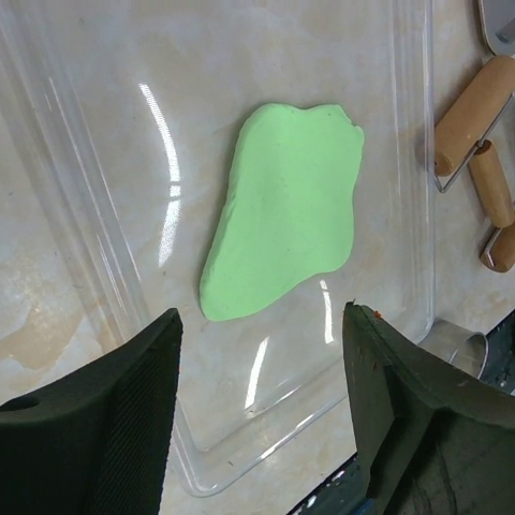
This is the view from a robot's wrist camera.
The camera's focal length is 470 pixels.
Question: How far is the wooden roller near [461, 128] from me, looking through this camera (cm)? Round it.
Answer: Approx. 34 centimeters

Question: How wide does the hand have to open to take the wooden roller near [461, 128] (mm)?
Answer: Approx. 32 millimeters

